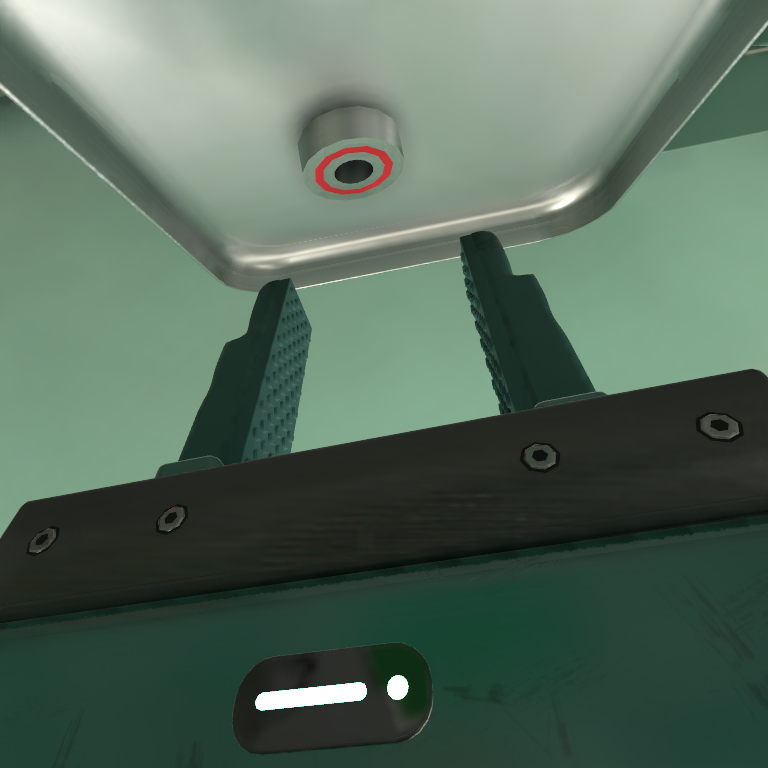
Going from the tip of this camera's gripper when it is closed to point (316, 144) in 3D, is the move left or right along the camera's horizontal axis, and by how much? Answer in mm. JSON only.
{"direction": "left", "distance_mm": 21}

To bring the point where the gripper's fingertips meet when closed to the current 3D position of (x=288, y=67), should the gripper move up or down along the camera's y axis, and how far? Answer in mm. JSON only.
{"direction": "up", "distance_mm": 59}

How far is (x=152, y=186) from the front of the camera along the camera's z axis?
0.553 ft

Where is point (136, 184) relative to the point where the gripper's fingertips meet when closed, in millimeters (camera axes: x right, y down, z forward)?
(-80, -35, 8)

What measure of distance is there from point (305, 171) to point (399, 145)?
33 mm

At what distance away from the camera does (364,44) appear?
0.13 meters

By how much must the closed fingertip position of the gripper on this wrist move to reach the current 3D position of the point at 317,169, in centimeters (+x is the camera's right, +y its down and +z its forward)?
(-2.1, -4.2, 1.3)

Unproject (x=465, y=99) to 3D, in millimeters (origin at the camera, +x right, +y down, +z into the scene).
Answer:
(27, -95, 161)

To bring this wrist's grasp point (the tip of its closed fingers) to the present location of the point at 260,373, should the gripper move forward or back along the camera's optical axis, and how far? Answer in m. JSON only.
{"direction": "back", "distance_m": 0.038}

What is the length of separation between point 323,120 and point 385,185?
35mm

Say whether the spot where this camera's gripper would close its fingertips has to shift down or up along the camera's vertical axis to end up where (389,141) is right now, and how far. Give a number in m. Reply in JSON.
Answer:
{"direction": "up", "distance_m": 0.048}

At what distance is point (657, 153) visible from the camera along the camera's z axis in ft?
0.60

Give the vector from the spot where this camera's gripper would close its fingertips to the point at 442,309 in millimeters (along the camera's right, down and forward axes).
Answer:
(46, -26, 216)

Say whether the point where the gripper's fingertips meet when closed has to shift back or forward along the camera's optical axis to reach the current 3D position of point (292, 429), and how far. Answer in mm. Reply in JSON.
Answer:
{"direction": "back", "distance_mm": 27}

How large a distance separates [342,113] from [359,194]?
0.111ft

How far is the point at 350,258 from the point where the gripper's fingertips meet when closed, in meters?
0.11

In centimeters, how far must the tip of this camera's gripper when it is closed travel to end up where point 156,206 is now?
8.8

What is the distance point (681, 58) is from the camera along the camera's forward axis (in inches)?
6.23

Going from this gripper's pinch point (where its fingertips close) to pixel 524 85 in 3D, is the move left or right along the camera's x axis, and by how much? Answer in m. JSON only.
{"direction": "right", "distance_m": 0.048}

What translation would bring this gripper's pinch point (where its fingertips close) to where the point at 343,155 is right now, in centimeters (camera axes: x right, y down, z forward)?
(-1.2, -4.4, 0.8)
